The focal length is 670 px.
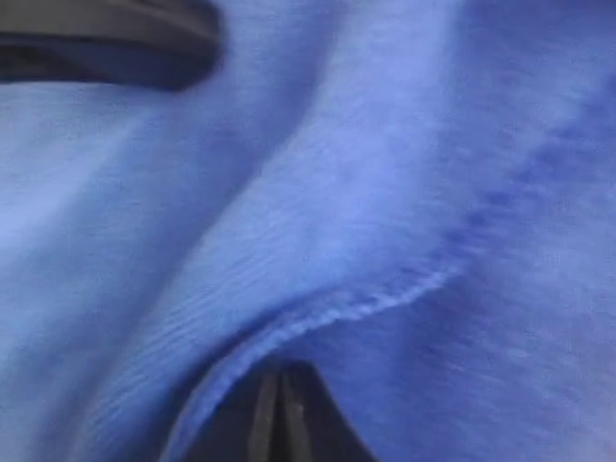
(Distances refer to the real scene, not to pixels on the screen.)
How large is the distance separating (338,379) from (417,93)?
0.161 ft

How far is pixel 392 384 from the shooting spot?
0.375 feet

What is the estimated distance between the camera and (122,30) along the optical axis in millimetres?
110

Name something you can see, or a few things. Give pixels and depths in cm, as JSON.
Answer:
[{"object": "towel", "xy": [496, 279], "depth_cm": 11.1}]

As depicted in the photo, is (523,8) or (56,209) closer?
(523,8)

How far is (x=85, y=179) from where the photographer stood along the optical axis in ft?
0.463

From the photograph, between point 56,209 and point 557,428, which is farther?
point 56,209

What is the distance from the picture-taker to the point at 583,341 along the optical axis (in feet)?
0.350

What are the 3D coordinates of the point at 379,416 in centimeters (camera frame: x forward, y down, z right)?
(11.4, 3.1, 1.2)

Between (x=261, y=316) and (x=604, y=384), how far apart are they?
5.4cm

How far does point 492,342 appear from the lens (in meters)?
0.111

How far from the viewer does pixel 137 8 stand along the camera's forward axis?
0.111 metres

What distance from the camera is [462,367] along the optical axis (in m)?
0.112

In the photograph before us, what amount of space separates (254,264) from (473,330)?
0.038m

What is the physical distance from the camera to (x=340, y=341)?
0.373 ft

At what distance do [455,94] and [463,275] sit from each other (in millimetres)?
29

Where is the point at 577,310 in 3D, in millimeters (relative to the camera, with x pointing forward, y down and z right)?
(107, 12, 42)
